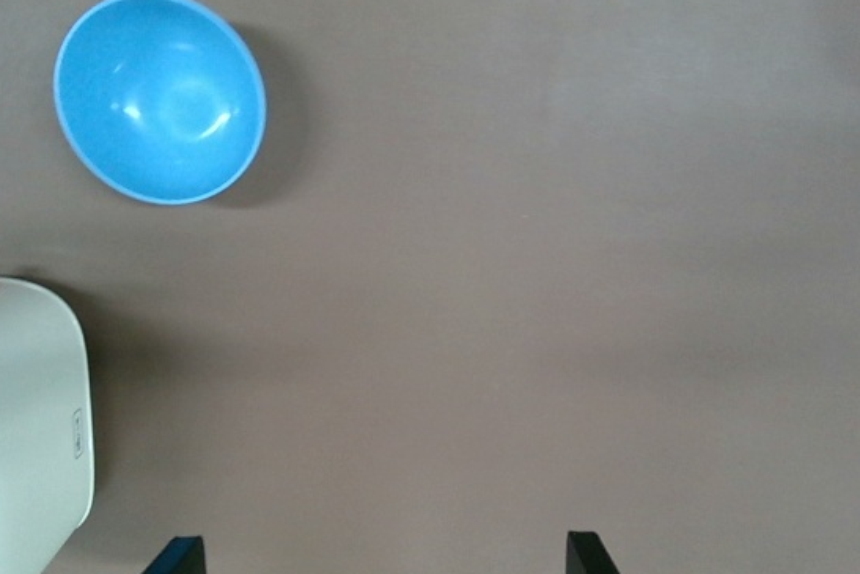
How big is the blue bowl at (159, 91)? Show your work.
Physical size ≈ 13.4 cm
Edges: (89, 167), (229, 27)
Apparent size = √((229 − 89)² + (167 − 27)²) = 198 px
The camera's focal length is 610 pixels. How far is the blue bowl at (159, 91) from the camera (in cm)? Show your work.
Depth = focal length × physical size ÷ apparent size = 610 × 13.4 ÷ 198 = 41.3 cm
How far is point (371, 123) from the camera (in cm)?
47.2
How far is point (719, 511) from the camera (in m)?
0.614
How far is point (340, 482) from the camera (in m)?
0.560
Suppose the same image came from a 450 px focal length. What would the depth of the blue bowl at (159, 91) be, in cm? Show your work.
Depth = focal length × physical size ÷ apparent size = 450 × 13.4 ÷ 198 = 30.5 cm
